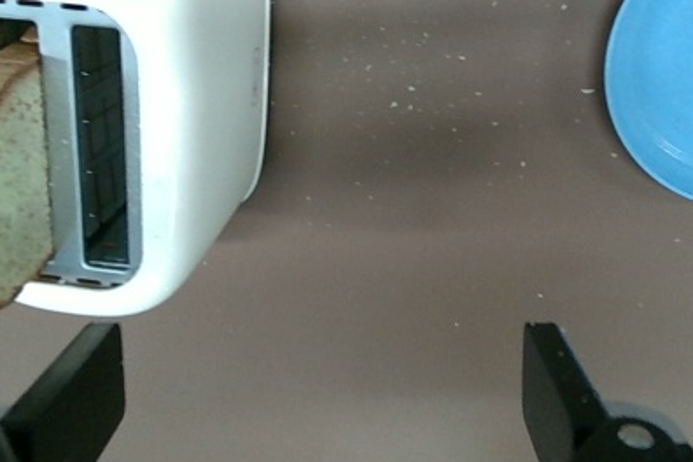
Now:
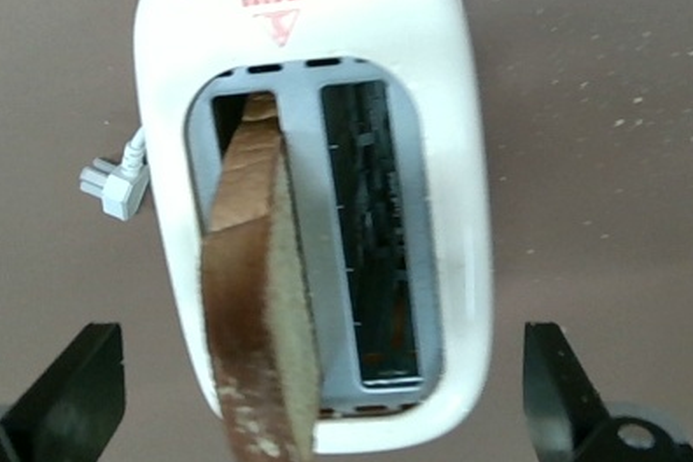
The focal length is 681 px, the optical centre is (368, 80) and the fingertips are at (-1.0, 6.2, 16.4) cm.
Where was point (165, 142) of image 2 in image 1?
out of view
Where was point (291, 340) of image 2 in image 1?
[0, 208]
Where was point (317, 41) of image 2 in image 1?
out of view
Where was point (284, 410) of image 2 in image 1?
out of view
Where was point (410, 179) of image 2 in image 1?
[130, 109]
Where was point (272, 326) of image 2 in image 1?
out of view
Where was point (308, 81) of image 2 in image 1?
[63, 19]
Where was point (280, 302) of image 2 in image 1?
out of view
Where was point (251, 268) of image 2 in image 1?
out of view
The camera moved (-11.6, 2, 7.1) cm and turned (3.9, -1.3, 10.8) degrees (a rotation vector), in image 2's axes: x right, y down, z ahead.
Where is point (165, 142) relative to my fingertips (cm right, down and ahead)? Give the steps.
In image 1: out of view, so can't triangulate
Depth by eye ~ 25.7 cm
Right of the camera = (x - centre x) * depth / focal length = (165 - 368) * 25.7 / 681 = -7.7 cm
Down from the camera = (y - centre y) * depth / focal length = (142 - 80) * 25.7 / 681 = 2.3 cm
Offset = (right, down, depth) - fingertips = (-7.7, 2.3, 25.7) - (-1.0, 6.2, 16.4) = (-6.7, -3.9, 9.3) cm
If I closed now, would that point be between the fingertips? no
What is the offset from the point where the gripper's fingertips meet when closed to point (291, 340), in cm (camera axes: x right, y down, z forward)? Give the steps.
In image 1: (0, 208)
Lens distortion: small
Corrected for the turn = (0, 208) rotated by (-3.9, 1.3, -10.8) degrees = (48, 321)
Shift in x = 48 - 291 = -243 px
Pixels from centre = 48 - 368 = -320 px
Depth = (focal length * move right - pixels from centre * move ahead) / shift = (681 * (-11.6) - (-320) * 7.1) / (-243) = (-7899.6 - (-2272)) / (-243) = -5627.6 / (-243) = 23.2 cm
Right of the camera = (x - centre x) * depth / focal length = (291 - 368) * 23.2 / 681 = -2.6 cm
Down from the camera = (y - centre y) * depth / focal length = (340 - 80) * 23.2 / 681 = 8.9 cm
Offset = (right, down, depth) - fingertips = (-2.6, 8.9, 23.2) - (-1.0, 6.2, 16.4) = (-1.6, 2.7, 6.8) cm
If I closed now, would that point be between the fingertips? no
